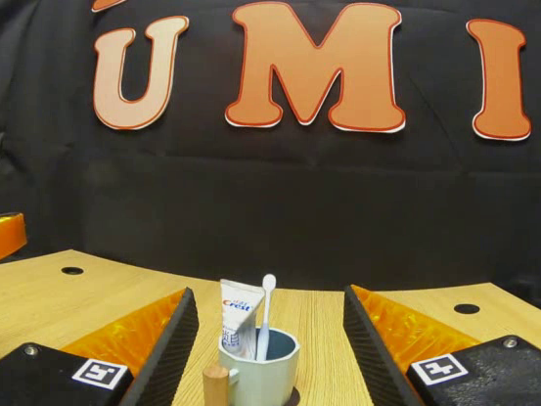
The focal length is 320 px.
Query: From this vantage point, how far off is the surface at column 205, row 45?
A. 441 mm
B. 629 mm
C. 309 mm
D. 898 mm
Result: B
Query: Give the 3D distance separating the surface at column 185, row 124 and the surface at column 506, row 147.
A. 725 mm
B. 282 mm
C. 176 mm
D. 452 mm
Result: A
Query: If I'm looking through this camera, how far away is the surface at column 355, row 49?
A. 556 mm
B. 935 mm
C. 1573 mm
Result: A
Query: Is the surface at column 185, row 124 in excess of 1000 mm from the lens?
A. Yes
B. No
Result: B
